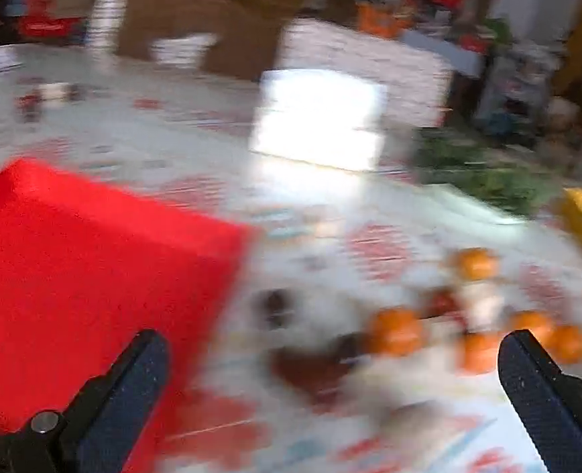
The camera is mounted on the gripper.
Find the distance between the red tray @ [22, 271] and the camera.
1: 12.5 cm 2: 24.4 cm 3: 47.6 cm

2

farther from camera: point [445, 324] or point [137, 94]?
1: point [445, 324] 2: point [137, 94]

2

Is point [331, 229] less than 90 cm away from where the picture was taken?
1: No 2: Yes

2

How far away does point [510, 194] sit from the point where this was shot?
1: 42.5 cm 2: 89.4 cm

1

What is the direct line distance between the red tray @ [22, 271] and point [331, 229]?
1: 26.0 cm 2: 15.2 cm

1

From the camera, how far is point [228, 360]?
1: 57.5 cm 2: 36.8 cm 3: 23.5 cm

3

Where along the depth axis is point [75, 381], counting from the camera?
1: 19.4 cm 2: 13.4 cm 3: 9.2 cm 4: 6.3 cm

1

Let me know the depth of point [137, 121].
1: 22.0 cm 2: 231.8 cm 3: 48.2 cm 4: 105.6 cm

3

